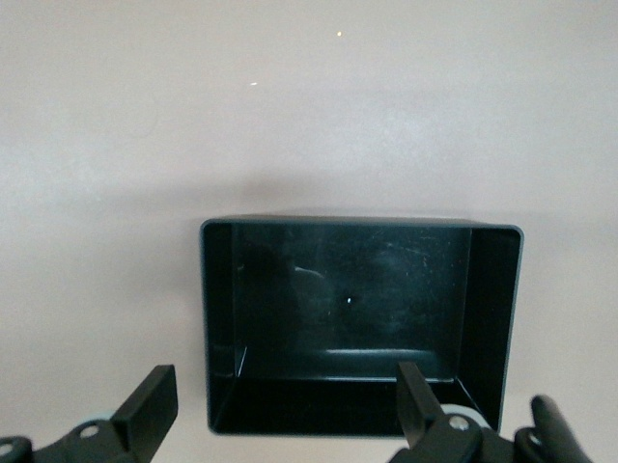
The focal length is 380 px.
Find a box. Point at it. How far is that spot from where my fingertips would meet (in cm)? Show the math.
Where the fingertips would meet: at (286, 368), depth ≈ 16.4 cm
Box: at (319, 303), depth ≈ 48.6 cm
Ahead = object depth − fingertip depth = 48.6 − 16.4 = 32.2 cm
Right of the fingertips ≈ 2.1 cm
Down from the fingertips ≈ 3.2 cm
Straight-line distance = √(ahead² + right² + down²) = √(32.2² + 2.1² + 3.2²) = 32.4 cm
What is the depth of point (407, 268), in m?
0.475
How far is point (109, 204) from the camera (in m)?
0.470
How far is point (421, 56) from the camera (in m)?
0.433
